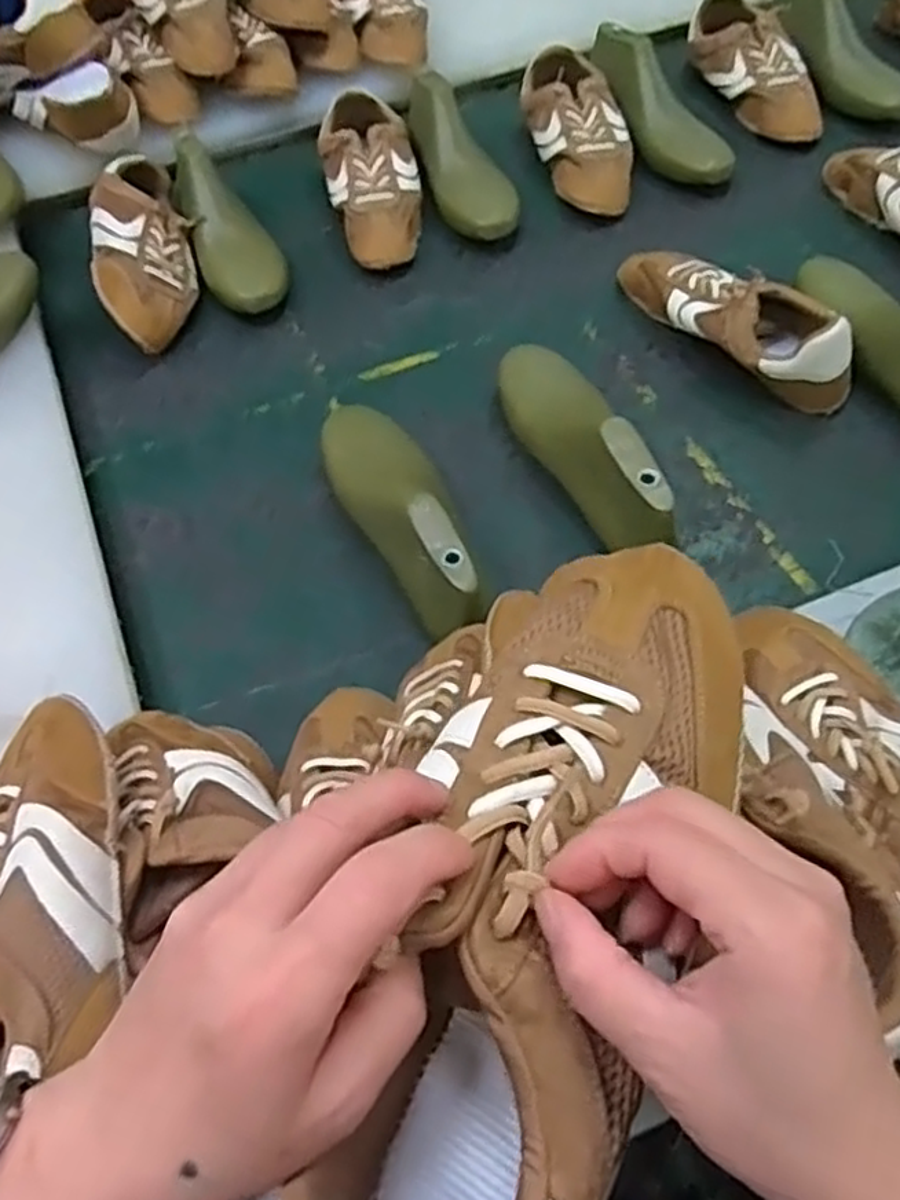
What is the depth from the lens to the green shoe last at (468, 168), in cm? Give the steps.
Edges: (412, 80), (511, 235)
True size parallel to the image plane ≈ 20.6 cm
Size in pixels = √((511 − 412)² + (235 − 80)²) = 184 px
Focal length ≈ 890 px
Depth = focal length × true size / size in pixels = 890 × 20.6 / 184 = 99.6 cm
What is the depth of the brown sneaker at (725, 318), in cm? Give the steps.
Edges: (627, 258), (850, 392)
True size parallel to the image plane ≈ 24.6 cm
Size in pixels = √((850 − 627)² + (392 − 258)²) = 260 px
Depth = focal length × true size / size in pixels = 890 × 24.6 / 260 = 84.2 cm
